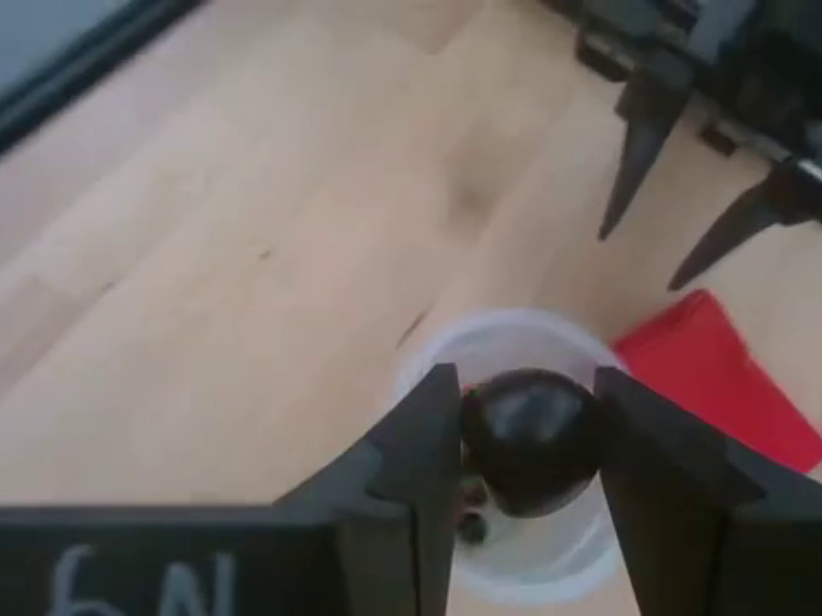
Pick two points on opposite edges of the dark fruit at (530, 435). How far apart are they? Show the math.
Real size ≈ 2.7 cm
Endpoints: (530, 368), (530, 517)
Size in the image = 517 − 368 = 149 px
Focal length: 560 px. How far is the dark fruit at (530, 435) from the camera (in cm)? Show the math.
Depth = focal length × real size ÷ size in the image = 560 × 2.7 ÷ 149 = 10.1 cm
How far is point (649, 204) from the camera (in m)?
0.39
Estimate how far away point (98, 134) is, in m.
0.31
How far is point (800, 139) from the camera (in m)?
0.26
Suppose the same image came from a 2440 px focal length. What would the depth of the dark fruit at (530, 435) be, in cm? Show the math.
Depth = focal length × real size ÷ size in the image = 2440 × 2.7 ÷ 149 = 44.2 cm
